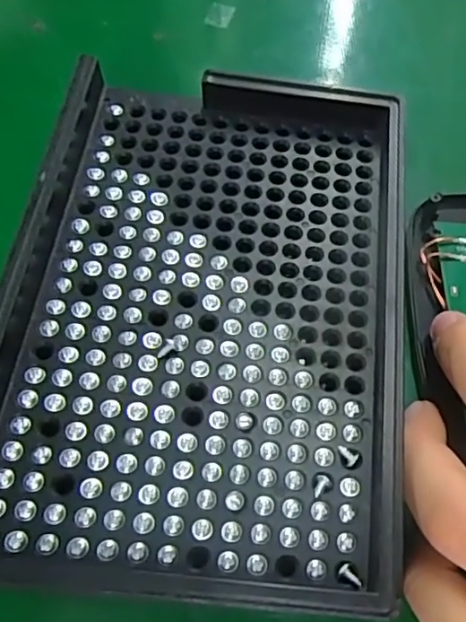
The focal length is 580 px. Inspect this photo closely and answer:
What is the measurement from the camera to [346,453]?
121mm

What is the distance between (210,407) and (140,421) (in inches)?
0.61

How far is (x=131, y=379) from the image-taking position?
0.436ft

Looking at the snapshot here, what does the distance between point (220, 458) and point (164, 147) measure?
0.297ft

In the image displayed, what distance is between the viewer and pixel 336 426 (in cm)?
12.5

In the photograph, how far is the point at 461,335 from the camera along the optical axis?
130 millimetres

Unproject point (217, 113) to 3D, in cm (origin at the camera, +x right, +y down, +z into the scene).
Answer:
(-0.4, -5.6, 17.6)

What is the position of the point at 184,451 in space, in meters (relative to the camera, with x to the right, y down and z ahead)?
(-0.010, 0.031, 0.124)

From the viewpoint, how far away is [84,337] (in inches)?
5.47

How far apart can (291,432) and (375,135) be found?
0.09 meters

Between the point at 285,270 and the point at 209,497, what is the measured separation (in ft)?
0.20

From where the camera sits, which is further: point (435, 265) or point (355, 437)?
point (435, 265)

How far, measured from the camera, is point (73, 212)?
0.16 m

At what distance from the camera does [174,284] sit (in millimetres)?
146

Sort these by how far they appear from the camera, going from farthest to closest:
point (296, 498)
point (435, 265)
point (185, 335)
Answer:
point (435, 265), point (185, 335), point (296, 498)

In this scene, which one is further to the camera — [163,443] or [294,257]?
[294,257]

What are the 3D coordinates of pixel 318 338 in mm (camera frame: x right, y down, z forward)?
(21, 7, 137)

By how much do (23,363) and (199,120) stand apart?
0.282 ft

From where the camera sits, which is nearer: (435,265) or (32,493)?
(32,493)

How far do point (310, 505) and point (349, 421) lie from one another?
2.1cm

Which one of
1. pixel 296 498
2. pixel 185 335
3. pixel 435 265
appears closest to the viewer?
pixel 296 498

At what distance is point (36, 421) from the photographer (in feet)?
0.42

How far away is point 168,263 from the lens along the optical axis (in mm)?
149
